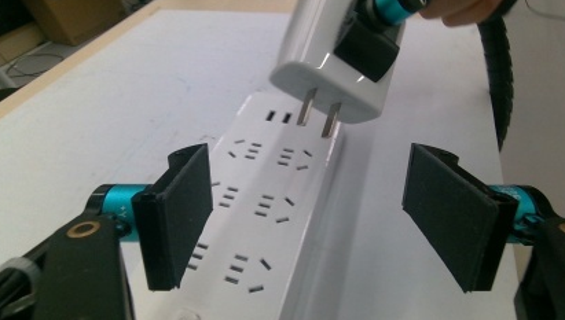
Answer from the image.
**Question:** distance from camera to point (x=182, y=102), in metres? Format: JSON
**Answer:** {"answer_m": 0.326}

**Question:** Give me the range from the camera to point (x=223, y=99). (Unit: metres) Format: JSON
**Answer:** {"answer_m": 0.321}

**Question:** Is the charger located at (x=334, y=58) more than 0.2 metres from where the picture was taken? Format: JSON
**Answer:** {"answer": false}

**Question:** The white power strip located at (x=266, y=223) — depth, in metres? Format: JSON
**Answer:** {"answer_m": 0.179}

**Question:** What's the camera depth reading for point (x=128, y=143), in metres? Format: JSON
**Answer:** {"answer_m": 0.288}

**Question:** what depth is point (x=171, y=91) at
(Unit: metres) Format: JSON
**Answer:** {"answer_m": 0.342}

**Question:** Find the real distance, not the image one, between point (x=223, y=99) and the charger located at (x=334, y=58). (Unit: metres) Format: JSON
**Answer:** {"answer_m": 0.221}

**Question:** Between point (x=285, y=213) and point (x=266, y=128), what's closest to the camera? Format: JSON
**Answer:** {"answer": "point (x=285, y=213)"}

